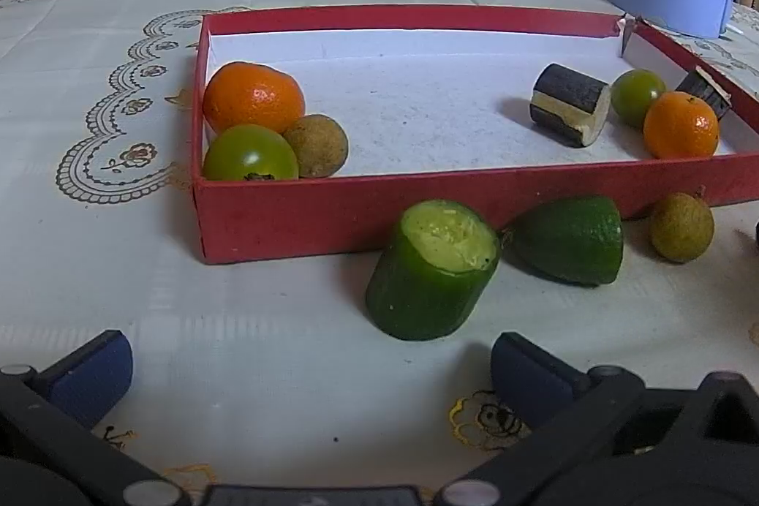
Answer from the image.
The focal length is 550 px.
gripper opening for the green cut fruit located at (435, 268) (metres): 0.030
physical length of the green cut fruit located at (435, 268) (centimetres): 4.3
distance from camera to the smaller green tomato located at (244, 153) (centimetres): 18.6
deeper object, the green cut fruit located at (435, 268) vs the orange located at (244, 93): orange
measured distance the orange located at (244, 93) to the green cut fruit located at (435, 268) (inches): 4.6
